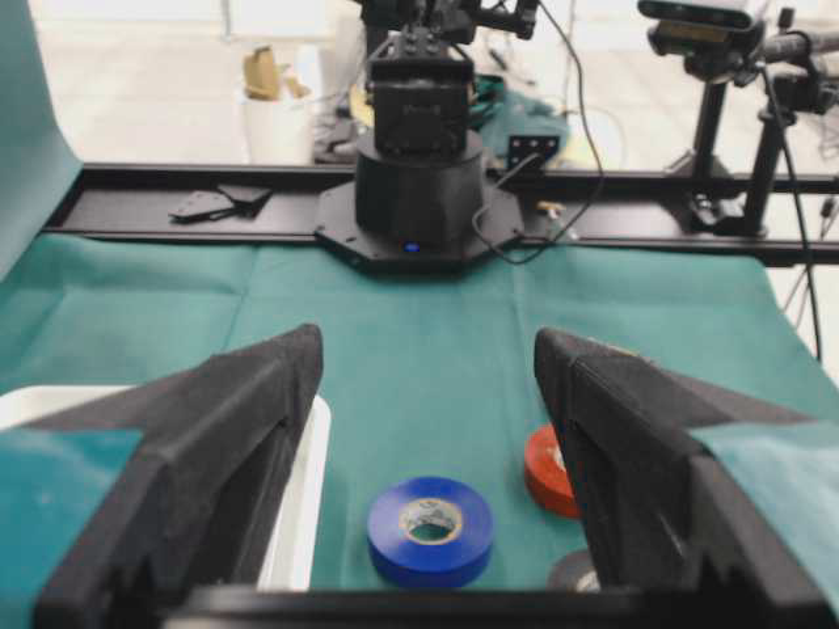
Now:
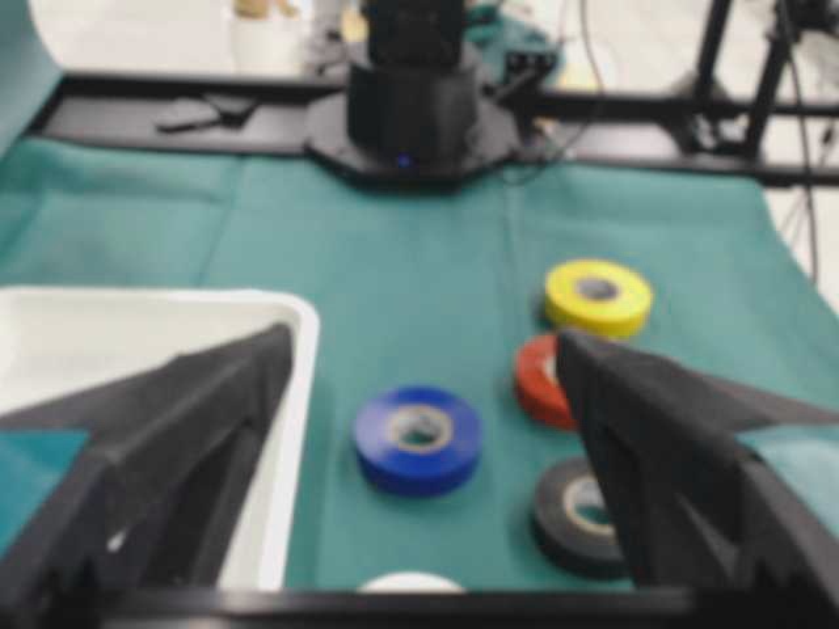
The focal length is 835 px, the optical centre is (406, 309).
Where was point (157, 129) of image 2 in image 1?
[174, 219]
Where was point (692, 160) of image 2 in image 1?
[694, 238]
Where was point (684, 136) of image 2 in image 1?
[685, 215]
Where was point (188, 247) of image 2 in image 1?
[203, 338]
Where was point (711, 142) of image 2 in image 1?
[711, 220]
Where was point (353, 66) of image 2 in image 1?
[361, 155]
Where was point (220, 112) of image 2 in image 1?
[235, 201]
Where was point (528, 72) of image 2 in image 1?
[532, 156]
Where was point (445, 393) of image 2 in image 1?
[455, 483]
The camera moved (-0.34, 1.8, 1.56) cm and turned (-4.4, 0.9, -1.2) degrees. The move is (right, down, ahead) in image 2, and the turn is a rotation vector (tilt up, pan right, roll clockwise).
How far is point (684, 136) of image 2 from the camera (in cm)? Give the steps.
In image 1: (685, 215)
Lens distortion: small
With the camera's turn undone = (685, 215) rotated by (4.4, -0.9, 1.2) degrees = (676, 156)
Shift in y = 156 - 136 = 20 px
Pixels from centre = 156 - 309 = -153 px
Depth = (focal length * move down - pixels from centre * move ahead) / shift = (835 * 1.8 - (-153) * 1.56) / 20 = (1503 - (-238.68)) / 20 = 1741.68 / 20 = 87.1 cm
